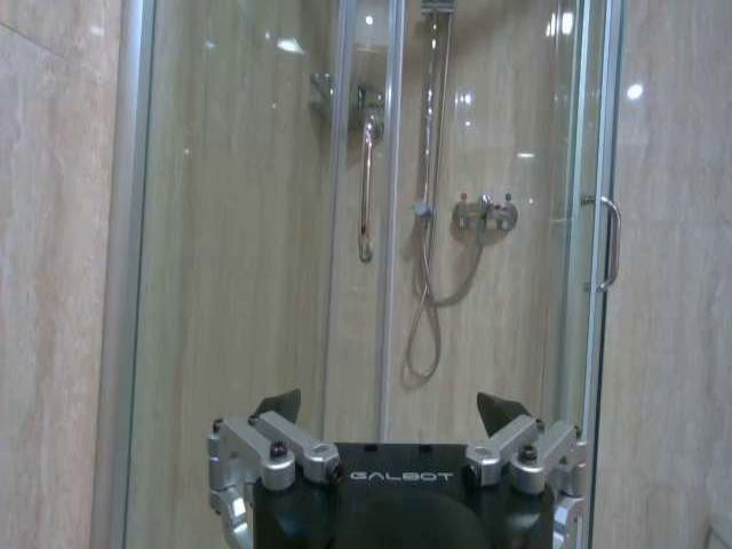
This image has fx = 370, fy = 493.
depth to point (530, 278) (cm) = 118.3
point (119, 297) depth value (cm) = 63.4
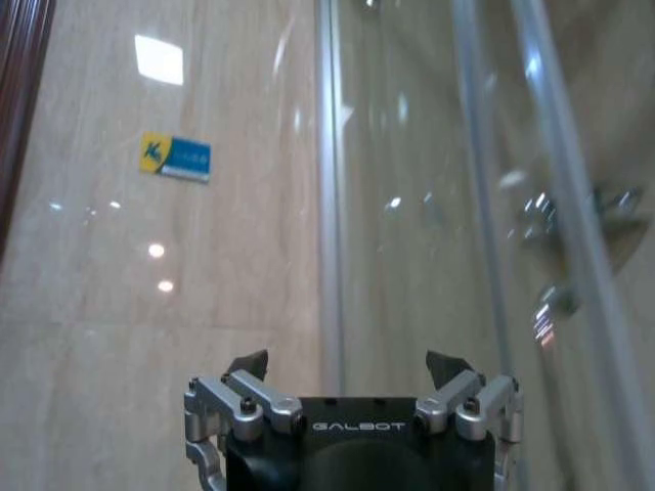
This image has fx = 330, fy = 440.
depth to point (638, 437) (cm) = 24.4
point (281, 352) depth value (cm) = 62.6
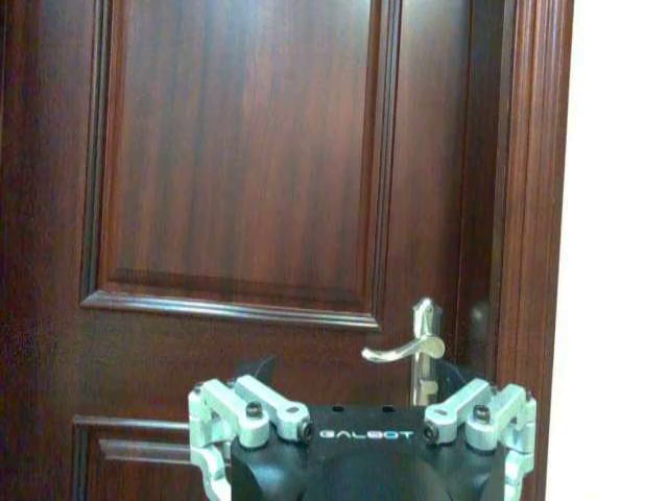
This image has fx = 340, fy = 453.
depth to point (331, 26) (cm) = 51.5
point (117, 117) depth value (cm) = 50.2
